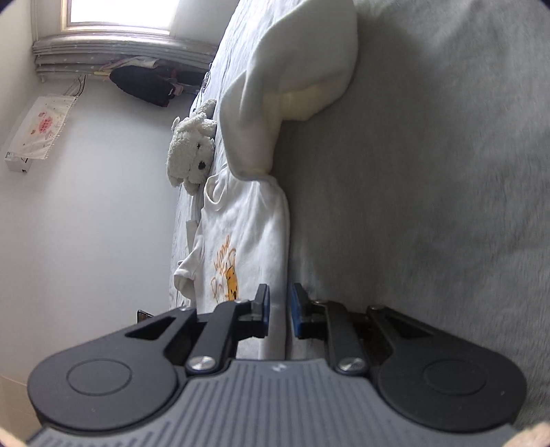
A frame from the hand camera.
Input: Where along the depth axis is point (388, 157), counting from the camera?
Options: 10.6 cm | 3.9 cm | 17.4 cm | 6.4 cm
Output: 10.6 cm
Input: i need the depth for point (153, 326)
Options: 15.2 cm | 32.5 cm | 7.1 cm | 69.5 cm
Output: 7.1 cm
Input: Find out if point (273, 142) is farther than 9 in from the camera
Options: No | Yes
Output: No
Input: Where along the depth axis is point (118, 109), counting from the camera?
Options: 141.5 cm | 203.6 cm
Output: 203.6 cm
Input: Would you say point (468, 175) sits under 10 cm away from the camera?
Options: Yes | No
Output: Yes
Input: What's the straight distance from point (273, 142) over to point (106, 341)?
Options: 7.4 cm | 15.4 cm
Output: 15.4 cm
